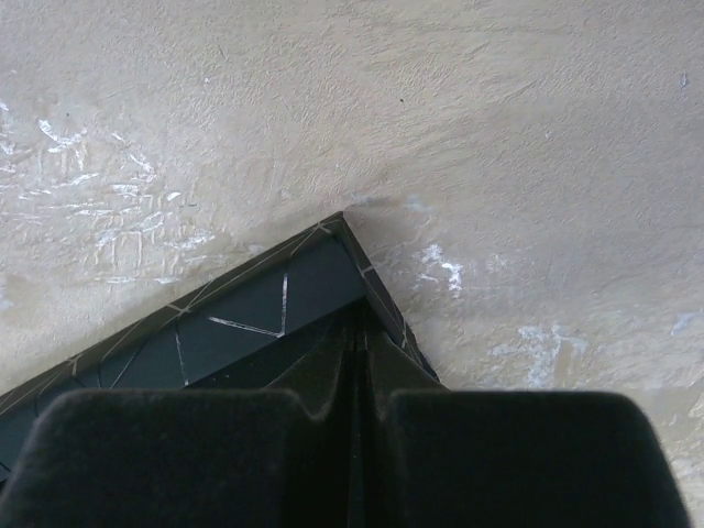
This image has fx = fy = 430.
Input: Okay, how far behind the surface at 506,59 does the surface at 37,349 sit? (Unit: centimeters) Roughly is fine.
Output: 4
Input: Work out how far the case at pixel 253,314 is from the camera's viewpoint. (Unit: centimeters) Roughly is fine.
Output: 13
Input: Work out how far the surface at 509,102 is from the camera's viewpoint. (Unit: centimeters) Roughly is fine.
Output: 13
Input: What is the depth value of the surface at 244,168? (Unit: centimeters) Roughly is fine.
Output: 13
Input: Can you tell how far the surface at 468,257 is from the camera? (Unit: centimeters) Roughly is fine.
Output: 15
Input: What's the depth of the surface at 380,319 in this frame? (Unit: centimeters) Roughly is fine.
Output: 13
